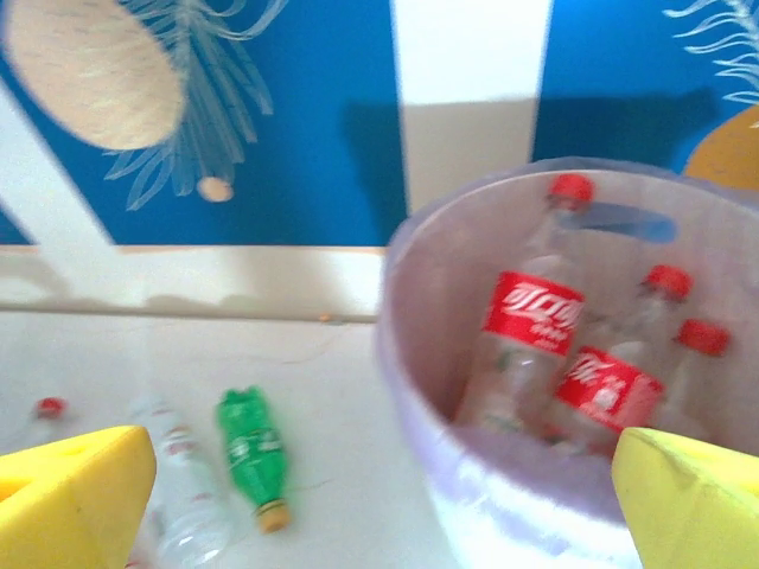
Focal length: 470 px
Question: To avoid crossing, the arm entering from the image's left edge should take which object, the cap @ (x=705, y=337) or the white-labelled bottle @ (x=187, y=515)?
Answer: the white-labelled bottle

Question: With scissors working down from the picture's top, which of the cap @ (x=705, y=337) or the white-labelled bottle @ (x=187, y=515) do they reach first?
Answer: the cap

Question: If a robot asked for the item further right, in the camera's view, chose wrongly, which did it take, the green bottle @ (x=256, y=456) or the cap @ (x=705, y=337)?
Answer: the green bottle

Question: If the robot grabbed at the view's centre and missed the green bottle @ (x=256, y=456), on which side of the green bottle @ (x=256, y=456) did that attempt land, left or right?
Answer: right

Question: If the gripper pulled the white-labelled bottle @ (x=187, y=515) sideways toward itself, which way would the white-labelled bottle @ (x=187, y=515) slide, left or right, from the camera's view?
Answer: right

